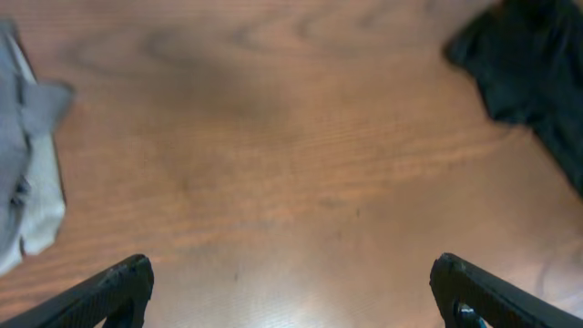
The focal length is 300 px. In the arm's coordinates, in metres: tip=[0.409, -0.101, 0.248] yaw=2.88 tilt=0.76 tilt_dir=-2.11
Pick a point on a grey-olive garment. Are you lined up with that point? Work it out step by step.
Grey-olive garment: at (35, 101)
Where the gripper would land if lowered vertically: (234, 252)
Error right in the image: about -0.210 m
Error up in the image: about 0.145 m
Image right, in the arm's axes = (cos(yaw), sin(yaw)) = (cos(2.88), sin(2.88)) = (-0.966, 0.259)
Image up, in the arm's axes = (-sin(yaw), cos(yaw)) = (-0.259, -0.966)
Move = error right * image right + error up * image up = -0.210 * (-0.966, 0.259) + 0.145 * (-0.259, -0.966) = (0.165, -0.194) m
Goal = tip + move = (0.409, -0.101) + (0.165, -0.194) = (0.574, -0.295) m
Distance to move = sqrt(0.165^2 + (-0.194)^2) = 0.255 m
Lined up (within 0.02 m)? 0.255 >= 0.02, so no
